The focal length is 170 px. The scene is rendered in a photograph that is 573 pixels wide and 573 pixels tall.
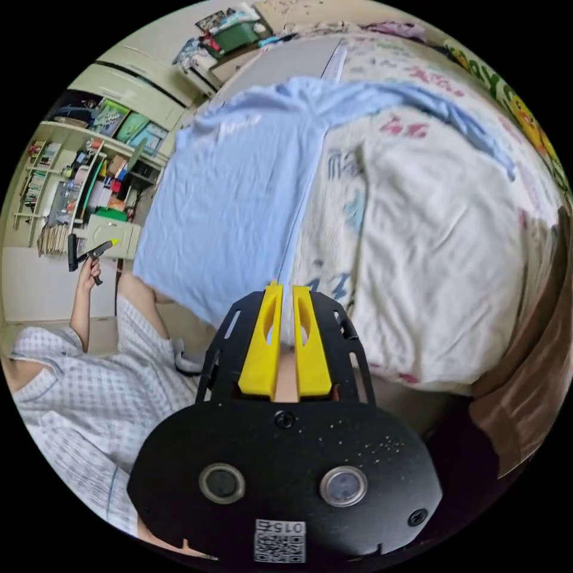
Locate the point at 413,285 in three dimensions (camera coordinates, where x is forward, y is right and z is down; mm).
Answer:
(253, 223, -14)

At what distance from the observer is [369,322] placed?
28.9 cm

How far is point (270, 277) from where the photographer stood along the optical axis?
356 mm

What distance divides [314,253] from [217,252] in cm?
23.5

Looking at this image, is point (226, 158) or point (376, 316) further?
point (226, 158)

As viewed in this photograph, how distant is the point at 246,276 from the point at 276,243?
0.098m

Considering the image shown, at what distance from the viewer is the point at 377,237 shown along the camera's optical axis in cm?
28.6

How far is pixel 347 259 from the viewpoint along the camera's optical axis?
0.313m

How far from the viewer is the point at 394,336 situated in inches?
10.60

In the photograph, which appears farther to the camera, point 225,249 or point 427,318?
point 225,249

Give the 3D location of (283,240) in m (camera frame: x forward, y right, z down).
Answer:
(0.347, -0.010, -0.111)

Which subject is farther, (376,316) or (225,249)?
(225,249)

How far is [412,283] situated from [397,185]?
0.198 meters

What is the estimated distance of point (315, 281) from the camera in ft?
1.103

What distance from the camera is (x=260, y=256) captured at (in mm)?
362

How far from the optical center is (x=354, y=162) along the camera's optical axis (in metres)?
0.294

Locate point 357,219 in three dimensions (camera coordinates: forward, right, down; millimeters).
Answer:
(305, 138, -147)

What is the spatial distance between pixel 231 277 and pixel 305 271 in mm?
171

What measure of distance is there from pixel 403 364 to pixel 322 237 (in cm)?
30.1

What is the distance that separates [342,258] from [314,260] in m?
0.056

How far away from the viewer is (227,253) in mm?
383
